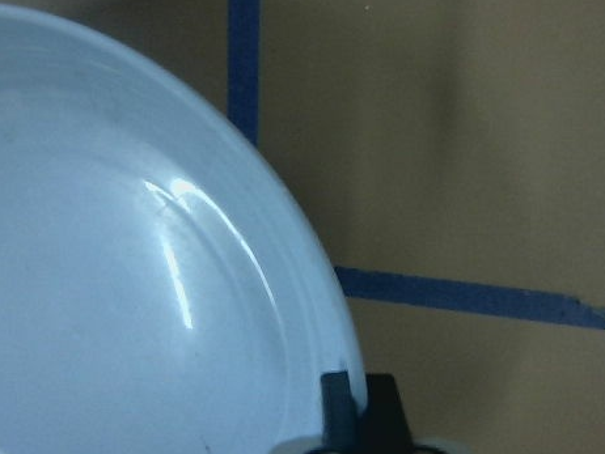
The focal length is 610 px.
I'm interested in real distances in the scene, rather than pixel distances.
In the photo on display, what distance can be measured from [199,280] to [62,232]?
0.046 metres

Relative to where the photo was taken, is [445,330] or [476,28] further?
[445,330]

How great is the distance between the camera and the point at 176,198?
177 mm

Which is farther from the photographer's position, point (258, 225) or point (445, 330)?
point (445, 330)

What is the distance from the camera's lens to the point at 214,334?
7.38 inches

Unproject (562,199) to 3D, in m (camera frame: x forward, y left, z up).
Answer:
(0.173, -0.074, 0.008)

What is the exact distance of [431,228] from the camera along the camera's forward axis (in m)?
0.183

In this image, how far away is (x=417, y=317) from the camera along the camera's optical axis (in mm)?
192

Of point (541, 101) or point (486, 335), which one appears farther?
point (486, 335)

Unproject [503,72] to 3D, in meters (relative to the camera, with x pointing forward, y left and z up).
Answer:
(0.167, -0.056, 0.043)

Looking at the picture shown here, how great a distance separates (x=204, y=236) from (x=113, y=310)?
42 mm

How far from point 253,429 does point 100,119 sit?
0.333 feet

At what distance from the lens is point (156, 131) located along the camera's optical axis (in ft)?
0.557

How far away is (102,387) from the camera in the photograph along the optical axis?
0.203 metres

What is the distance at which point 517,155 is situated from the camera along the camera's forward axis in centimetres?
17.2

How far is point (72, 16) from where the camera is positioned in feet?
0.625

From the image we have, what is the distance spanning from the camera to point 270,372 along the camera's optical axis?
182 millimetres

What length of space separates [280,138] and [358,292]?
0.055 metres

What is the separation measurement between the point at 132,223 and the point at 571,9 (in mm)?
137

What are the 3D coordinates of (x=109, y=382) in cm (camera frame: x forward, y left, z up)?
(20.2, 6.3, -5.0)

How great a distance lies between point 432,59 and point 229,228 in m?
0.075
